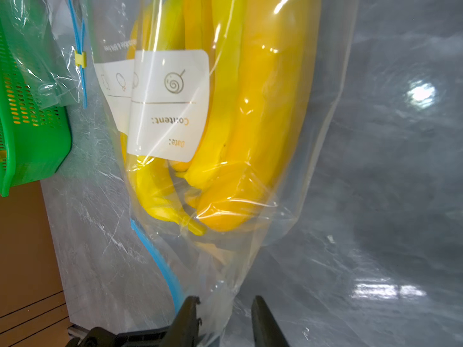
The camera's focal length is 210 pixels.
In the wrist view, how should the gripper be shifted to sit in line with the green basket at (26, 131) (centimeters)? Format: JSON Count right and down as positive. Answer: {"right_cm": -33.6, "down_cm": -0.4}
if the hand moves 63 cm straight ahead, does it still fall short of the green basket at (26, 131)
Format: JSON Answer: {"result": false}
